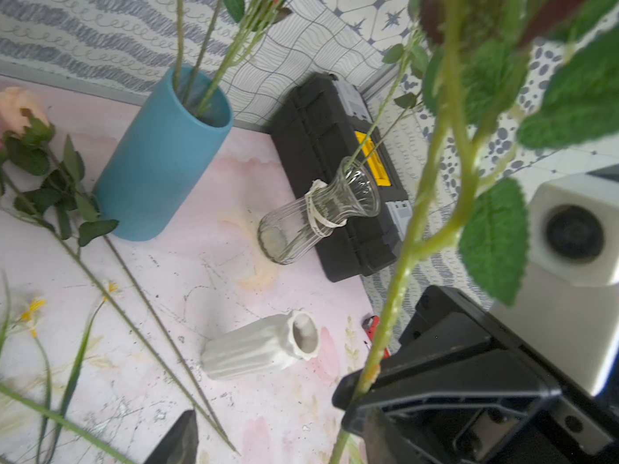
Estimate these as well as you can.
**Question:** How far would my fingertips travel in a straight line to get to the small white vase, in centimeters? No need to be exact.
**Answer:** 22 cm

